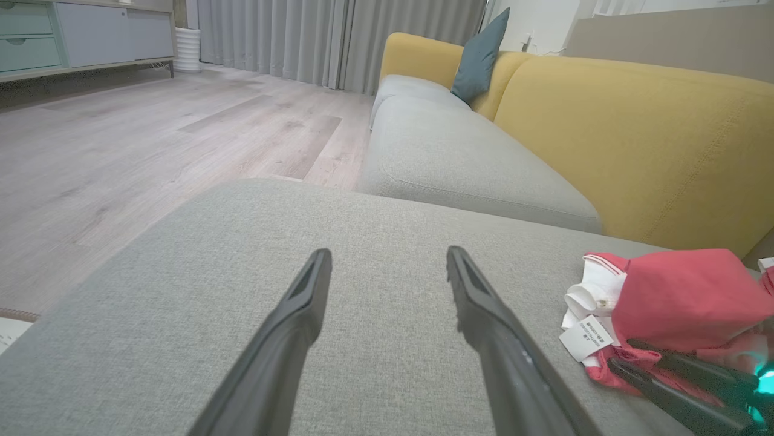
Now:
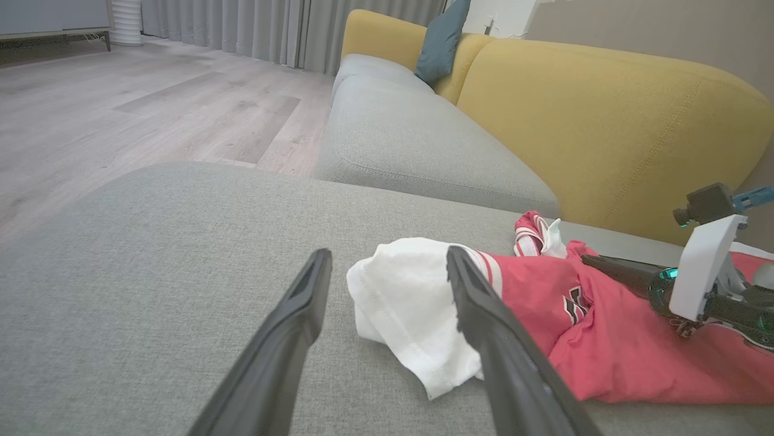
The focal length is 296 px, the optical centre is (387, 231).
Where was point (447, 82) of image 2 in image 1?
[483, 99]
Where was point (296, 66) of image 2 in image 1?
[337, 88]
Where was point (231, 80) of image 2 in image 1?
[279, 102]
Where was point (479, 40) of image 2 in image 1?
[516, 57]
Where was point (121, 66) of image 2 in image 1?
[184, 92]
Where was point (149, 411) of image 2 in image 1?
hidden
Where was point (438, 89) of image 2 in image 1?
[474, 107]
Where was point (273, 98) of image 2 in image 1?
[316, 118]
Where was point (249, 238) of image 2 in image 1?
[320, 243]
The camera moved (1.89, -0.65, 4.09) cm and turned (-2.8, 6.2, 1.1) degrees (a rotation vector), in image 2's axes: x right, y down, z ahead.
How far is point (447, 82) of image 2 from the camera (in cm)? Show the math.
Same point in image 1: (483, 99)
Lens distortion: small
With the camera's turn undone = (483, 99) rotated by (2.8, -6.2, -1.1) degrees = (448, 84)
Parallax in y = 84 − 82 = 2 px, too small to triangulate
Depth by eye ≈ 166.1 cm
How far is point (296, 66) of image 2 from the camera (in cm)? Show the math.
Same point in image 1: (337, 88)
Lens distortion: small
With the camera's turn undone = (337, 88) rotated by (2.8, -6.2, -1.1) degrees = (298, 67)
Parallax in x = 298 − 296 = 2 px, too small to triangulate
Depth by eye ≈ 318.8 cm
